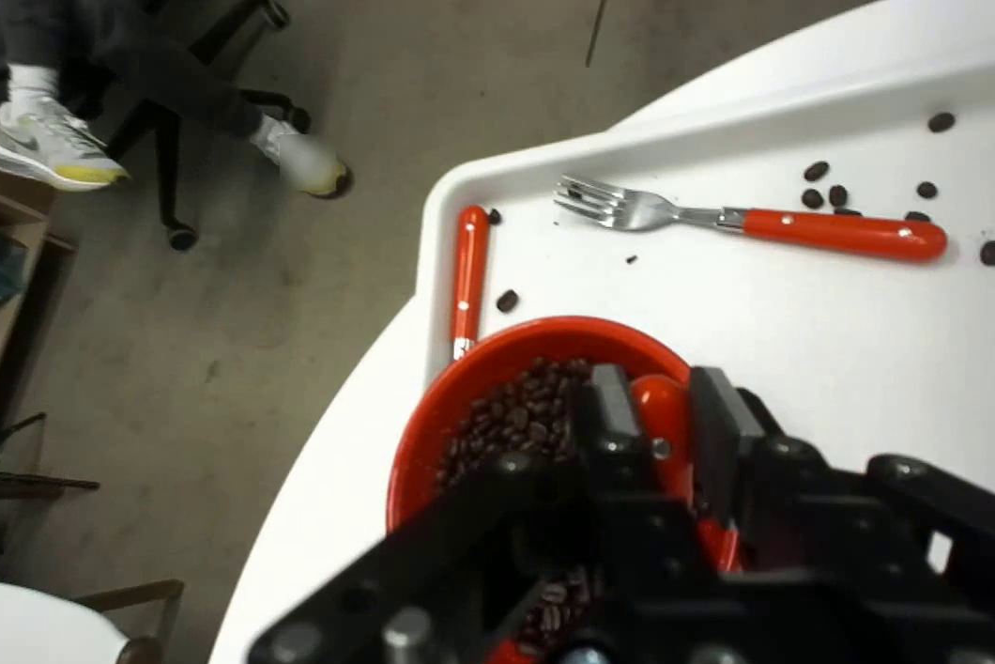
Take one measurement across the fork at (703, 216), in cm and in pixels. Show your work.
Physical size ≈ 20.0 cm
Endpoints: (555, 197), (944, 248)
Apparent size = √((944 - 555)² + (248 - 197)²) = 392 px
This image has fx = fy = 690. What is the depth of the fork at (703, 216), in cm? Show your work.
Depth = focal length × physical size / apparent size = 690 × 20.0 / 392 = 35.2 cm
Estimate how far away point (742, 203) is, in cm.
35.8
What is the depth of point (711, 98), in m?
0.393
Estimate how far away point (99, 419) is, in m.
1.683
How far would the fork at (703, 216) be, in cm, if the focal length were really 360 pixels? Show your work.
Depth = focal length × physical size / apparent size = 360 × 20.0 / 392 = 18.4 cm
